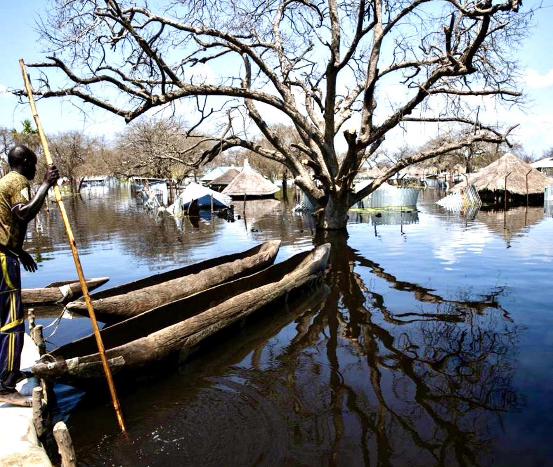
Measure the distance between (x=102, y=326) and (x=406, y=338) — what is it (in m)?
5.22

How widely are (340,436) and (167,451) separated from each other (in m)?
1.61

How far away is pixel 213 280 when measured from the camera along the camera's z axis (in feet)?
28.6

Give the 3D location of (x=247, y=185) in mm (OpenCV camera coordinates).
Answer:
(-3018, -4956, 45031)

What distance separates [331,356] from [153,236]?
1418cm

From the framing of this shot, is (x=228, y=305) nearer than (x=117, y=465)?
No

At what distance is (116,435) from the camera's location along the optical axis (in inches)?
167

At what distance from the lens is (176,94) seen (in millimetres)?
12836

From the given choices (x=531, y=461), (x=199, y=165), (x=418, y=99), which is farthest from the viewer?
(x=199, y=165)

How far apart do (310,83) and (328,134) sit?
4125 mm

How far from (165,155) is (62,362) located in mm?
15334

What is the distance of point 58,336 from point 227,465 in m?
4.69

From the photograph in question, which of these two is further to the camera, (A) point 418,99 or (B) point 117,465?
(A) point 418,99

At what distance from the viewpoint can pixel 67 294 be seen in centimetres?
859

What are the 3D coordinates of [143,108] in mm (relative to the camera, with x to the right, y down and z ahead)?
(-3787, -3564, 12391)

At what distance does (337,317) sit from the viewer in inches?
304

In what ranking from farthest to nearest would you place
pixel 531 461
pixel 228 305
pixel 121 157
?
pixel 121 157 > pixel 228 305 > pixel 531 461

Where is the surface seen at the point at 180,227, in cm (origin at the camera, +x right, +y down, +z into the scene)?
(-490, -29, 2220)

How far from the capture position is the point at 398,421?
14.3 feet

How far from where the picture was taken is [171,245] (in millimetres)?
16172

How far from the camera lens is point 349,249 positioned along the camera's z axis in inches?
583

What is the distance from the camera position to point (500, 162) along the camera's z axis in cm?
3325

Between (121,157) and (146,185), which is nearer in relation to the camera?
(146,185)
